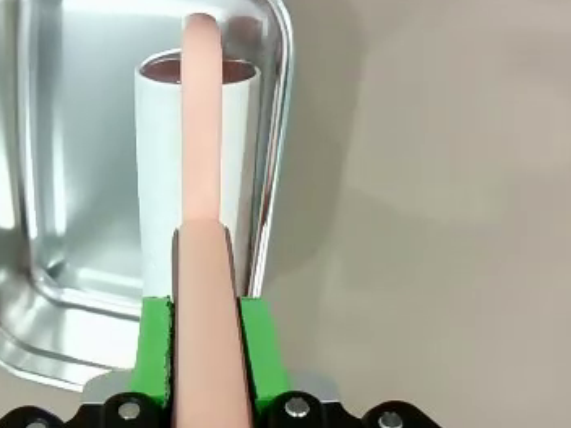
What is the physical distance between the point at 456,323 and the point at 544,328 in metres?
0.05

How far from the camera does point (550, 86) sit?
0.749 feet

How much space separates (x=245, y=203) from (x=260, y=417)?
105 millimetres

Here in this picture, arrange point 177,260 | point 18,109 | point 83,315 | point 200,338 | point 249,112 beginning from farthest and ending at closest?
point 83,315
point 18,109
point 249,112
point 177,260
point 200,338

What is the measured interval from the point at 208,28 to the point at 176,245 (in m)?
0.07

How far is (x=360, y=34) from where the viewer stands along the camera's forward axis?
225 millimetres

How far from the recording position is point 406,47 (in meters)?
0.23

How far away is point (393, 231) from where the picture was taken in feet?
0.86

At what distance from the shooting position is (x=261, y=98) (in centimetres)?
21.4

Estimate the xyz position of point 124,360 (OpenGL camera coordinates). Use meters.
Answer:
(-0.073, -0.068, -0.260)

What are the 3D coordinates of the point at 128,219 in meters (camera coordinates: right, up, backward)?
(-0.072, -0.003, -0.267)

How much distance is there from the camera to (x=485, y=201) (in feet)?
0.83

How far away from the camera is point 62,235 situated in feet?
0.89

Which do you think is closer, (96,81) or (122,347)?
(96,81)

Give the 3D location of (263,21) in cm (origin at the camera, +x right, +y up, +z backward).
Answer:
(-0.8, 7.5, -22.3)

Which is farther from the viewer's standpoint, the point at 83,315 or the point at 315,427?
the point at 83,315

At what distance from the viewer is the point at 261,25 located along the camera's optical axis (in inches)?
8.78

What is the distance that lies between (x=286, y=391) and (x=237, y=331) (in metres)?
0.02

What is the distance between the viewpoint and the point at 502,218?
25.6 cm

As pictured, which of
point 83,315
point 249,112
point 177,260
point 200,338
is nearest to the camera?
point 200,338

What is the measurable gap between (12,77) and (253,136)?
110 mm

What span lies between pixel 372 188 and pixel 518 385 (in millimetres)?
144
